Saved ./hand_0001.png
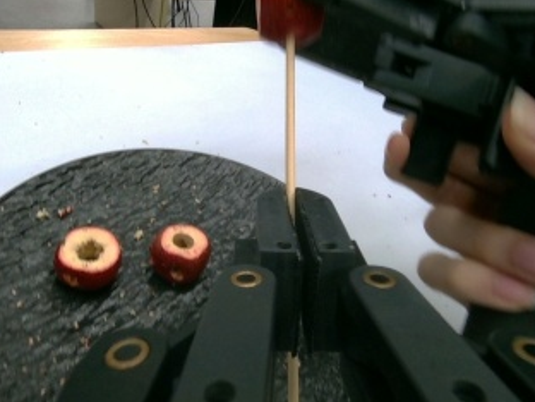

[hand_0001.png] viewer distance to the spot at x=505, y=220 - 13.8 cm
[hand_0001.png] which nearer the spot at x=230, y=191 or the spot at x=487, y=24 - the spot at x=487, y=24
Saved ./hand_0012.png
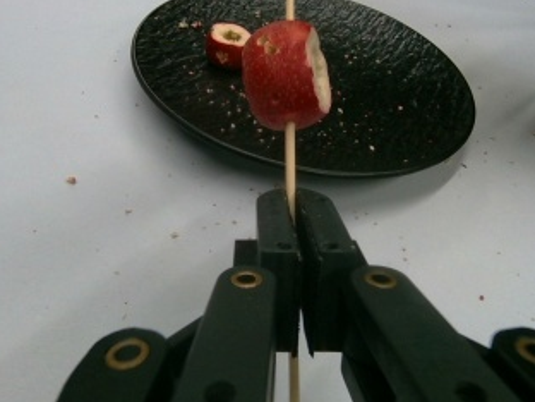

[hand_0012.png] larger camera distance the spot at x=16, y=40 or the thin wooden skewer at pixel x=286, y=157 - the spot at x=16, y=40
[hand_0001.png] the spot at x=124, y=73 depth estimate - 35.4 cm
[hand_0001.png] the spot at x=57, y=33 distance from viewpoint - 40.2 cm
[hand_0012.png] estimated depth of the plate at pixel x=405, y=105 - 23.2 cm
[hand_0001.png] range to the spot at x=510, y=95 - 11.5 cm
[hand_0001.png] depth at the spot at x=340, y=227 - 8.5 cm
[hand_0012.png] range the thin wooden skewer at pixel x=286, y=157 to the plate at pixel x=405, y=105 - 15.7 cm
